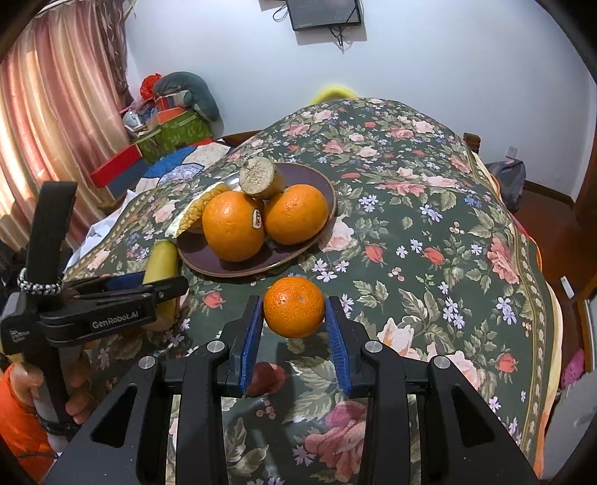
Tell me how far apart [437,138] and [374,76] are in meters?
0.987

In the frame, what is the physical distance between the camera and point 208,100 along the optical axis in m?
1.358

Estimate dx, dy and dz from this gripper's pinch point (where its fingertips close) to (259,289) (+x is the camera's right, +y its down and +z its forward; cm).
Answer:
(-2.9, 0.0, 6.8)

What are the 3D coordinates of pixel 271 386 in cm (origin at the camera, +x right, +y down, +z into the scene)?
(-1.4, 9.2, 13.4)

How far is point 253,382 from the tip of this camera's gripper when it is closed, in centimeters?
6.1

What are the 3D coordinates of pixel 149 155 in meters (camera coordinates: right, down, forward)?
(-1.068, -0.697, 1.399)

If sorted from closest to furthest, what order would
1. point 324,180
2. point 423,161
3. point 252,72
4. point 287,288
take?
point 287,288 → point 324,180 → point 423,161 → point 252,72

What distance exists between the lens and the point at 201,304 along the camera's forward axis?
19.7 centimetres

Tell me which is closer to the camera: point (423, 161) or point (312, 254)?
point (312, 254)

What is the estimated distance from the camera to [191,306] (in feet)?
0.648

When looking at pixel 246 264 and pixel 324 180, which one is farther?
pixel 324 180

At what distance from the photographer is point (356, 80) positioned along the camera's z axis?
107.3 centimetres

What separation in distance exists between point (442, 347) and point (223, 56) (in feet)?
5.968

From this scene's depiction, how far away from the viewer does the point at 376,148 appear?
0.414 meters

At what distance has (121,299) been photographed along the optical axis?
0.374ft

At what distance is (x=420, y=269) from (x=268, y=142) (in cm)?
49.2

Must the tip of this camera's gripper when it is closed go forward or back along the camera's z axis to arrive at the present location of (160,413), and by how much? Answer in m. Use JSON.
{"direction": "back", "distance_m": 0.079}

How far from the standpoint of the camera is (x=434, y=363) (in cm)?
6.3

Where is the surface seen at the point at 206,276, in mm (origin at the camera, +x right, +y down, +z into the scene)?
(-88, 29, 225)

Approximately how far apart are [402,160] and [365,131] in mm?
166

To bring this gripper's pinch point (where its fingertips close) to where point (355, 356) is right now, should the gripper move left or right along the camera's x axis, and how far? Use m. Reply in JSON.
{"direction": "right", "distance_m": 0.022}

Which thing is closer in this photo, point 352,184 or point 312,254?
point 312,254

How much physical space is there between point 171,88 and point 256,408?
1898 millimetres

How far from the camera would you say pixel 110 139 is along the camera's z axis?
1.206 meters

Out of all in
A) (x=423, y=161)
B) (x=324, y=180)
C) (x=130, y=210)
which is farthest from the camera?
(x=130, y=210)

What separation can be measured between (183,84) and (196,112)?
26.3cm

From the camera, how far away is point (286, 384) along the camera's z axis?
134mm
